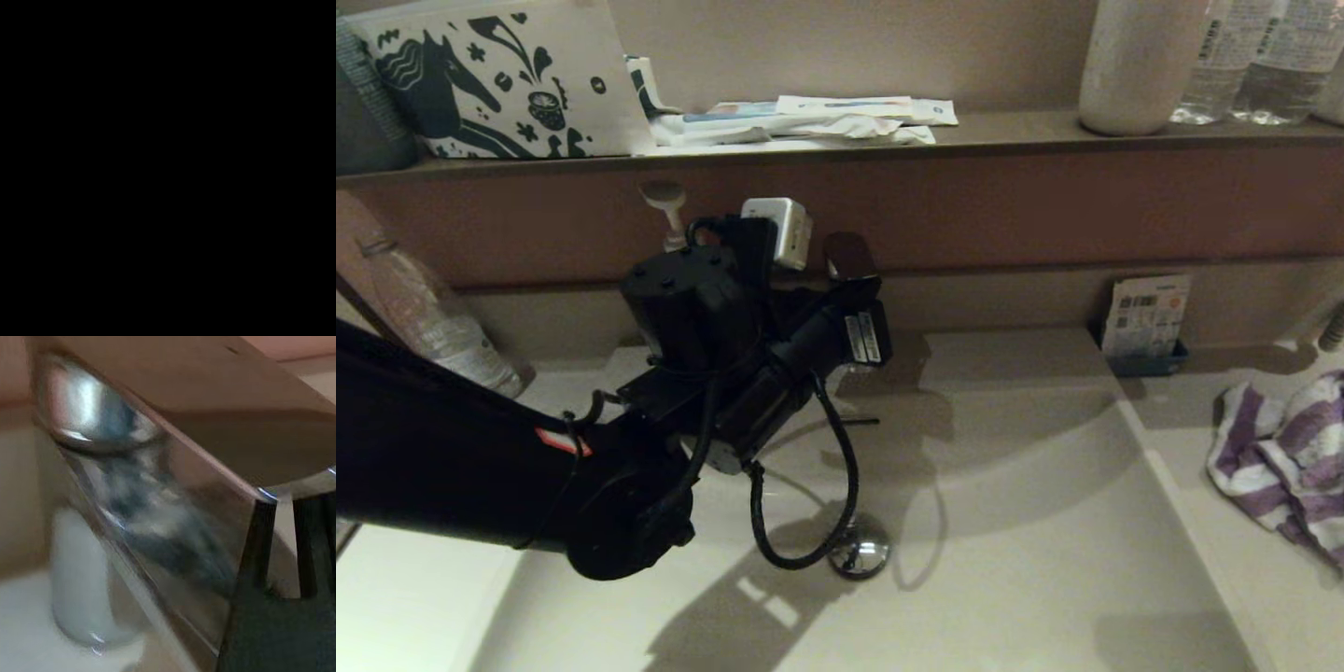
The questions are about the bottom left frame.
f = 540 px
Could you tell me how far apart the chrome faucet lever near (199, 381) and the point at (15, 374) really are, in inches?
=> Estimated: 5.5 inches.
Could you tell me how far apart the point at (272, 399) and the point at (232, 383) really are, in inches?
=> Estimated: 0.4 inches.
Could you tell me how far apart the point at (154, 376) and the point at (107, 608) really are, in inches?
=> Estimated: 6.0 inches.
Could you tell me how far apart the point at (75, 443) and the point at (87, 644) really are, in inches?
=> Estimated: 5.7 inches.
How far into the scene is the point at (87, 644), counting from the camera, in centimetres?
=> The depth is 26.2 centimetres.
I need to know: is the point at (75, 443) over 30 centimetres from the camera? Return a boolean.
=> False
